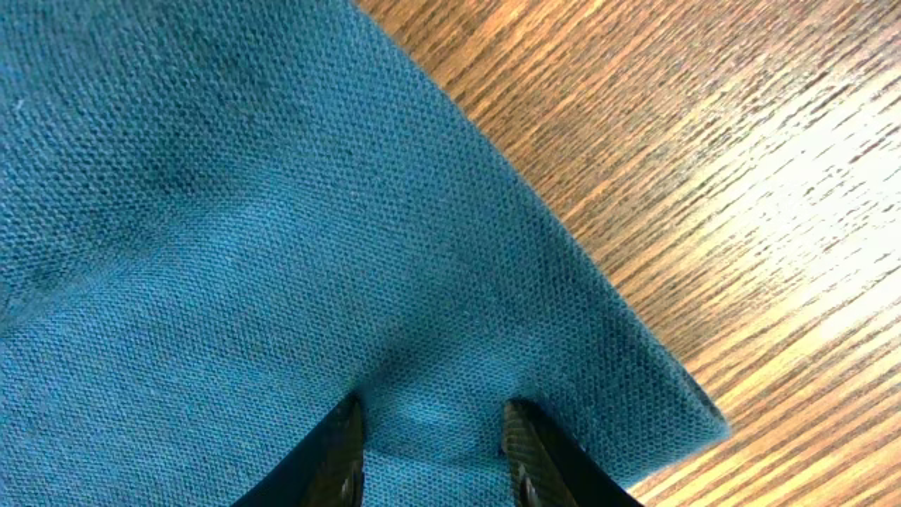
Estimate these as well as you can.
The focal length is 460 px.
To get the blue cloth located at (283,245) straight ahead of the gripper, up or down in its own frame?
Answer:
up
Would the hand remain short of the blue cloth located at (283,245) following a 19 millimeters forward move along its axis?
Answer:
no
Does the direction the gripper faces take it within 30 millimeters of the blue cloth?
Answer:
no
